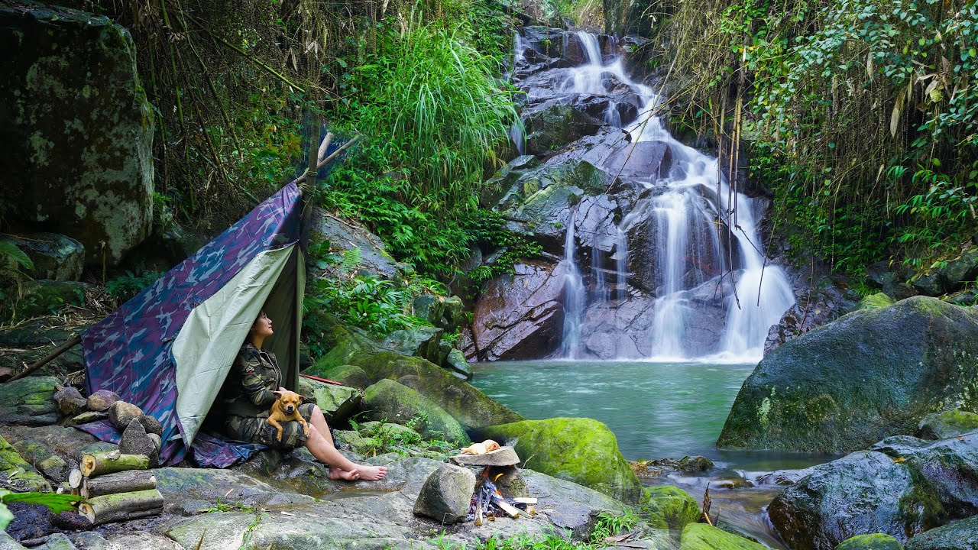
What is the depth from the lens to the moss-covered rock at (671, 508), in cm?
406.2
